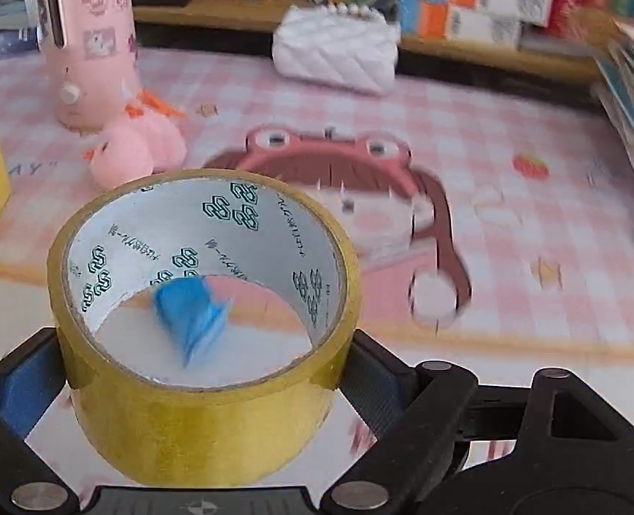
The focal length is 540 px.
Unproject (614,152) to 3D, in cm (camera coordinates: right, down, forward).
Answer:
(32.2, -10.0, 50.9)

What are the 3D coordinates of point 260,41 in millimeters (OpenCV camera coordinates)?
(-61, -253, 604)

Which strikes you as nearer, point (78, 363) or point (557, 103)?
point (78, 363)

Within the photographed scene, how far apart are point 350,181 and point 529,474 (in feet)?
1.21

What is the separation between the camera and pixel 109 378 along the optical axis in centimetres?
9.2

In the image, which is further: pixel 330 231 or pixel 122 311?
pixel 122 311

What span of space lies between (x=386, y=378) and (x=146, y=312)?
0.770 feet

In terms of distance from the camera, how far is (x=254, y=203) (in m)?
0.15

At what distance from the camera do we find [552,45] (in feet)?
1.89

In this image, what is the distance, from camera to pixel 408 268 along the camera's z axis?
14.19 inches

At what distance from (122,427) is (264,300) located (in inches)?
8.93

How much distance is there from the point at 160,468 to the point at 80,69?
0.39 metres

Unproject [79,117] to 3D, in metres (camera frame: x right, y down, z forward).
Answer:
(-0.206, -0.123, 0.434)

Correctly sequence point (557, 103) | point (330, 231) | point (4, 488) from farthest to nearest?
point (557, 103) → point (330, 231) → point (4, 488)

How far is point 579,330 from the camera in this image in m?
0.33

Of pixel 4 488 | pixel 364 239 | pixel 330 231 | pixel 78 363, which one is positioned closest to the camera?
pixel 4 488

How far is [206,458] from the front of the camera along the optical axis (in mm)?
104

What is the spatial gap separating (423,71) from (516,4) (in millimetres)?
137

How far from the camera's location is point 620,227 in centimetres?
41.7

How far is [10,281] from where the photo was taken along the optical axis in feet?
1.02

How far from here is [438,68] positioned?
58.2 cm

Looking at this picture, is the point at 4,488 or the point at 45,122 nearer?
the point at 4,488

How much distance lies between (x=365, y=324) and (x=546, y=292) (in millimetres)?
137
